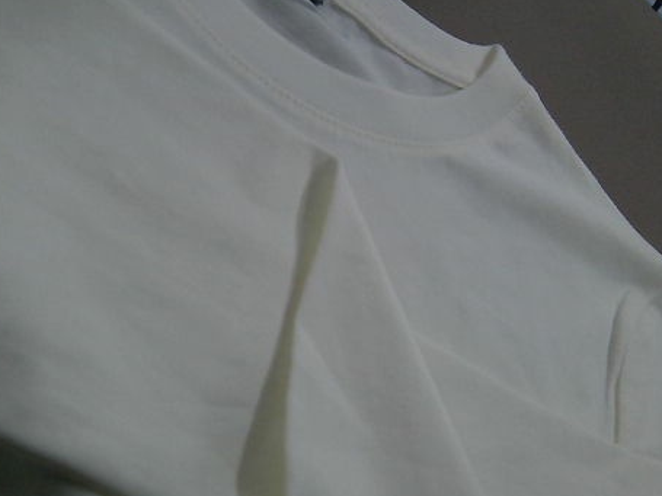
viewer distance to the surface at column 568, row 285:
11.2 in.
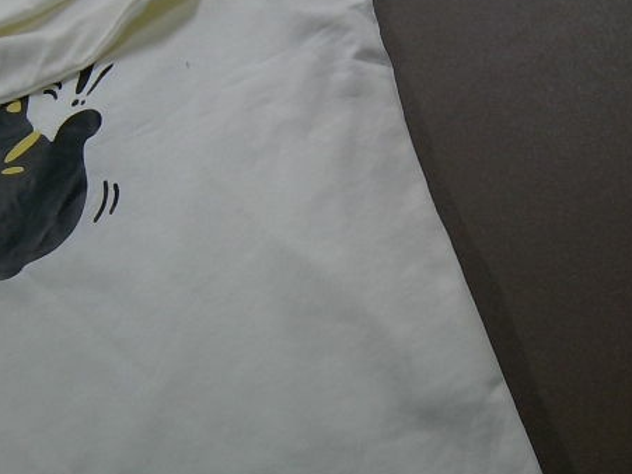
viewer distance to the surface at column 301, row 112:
11.6 in.
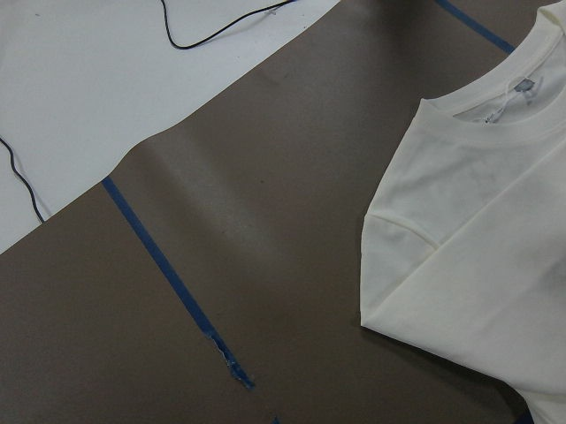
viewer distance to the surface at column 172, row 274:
14.8 in.
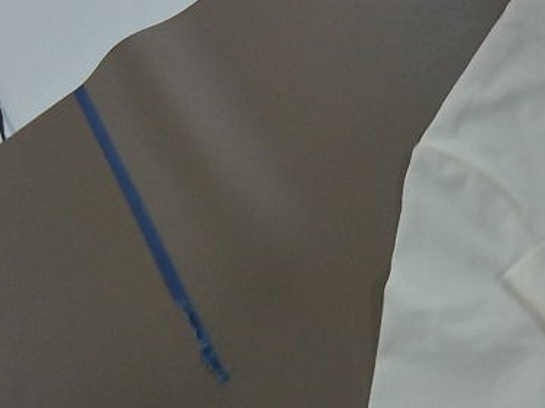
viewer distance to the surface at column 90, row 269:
19.1 in.
